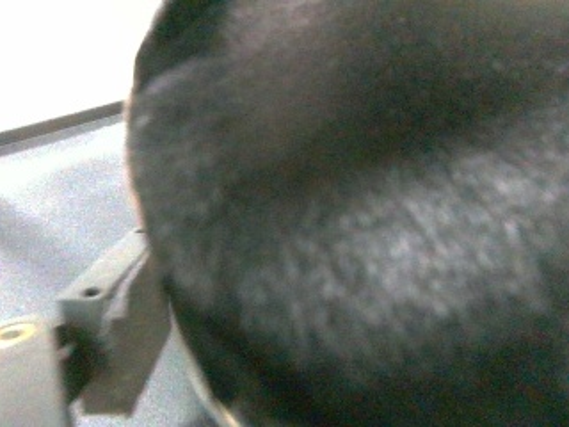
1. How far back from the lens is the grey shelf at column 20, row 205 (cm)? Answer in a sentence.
The camera is 14.3 centimetres from the grey shelf at column 20, row 205.
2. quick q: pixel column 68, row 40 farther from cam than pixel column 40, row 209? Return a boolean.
true
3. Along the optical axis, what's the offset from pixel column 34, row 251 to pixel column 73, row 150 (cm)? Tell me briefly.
About 2.5 centimetres further away.
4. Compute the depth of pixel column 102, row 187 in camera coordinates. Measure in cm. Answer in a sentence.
Its depth is about 15.0 centimetres.
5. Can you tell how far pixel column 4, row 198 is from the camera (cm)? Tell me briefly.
Roughly 14.4 centimetres.
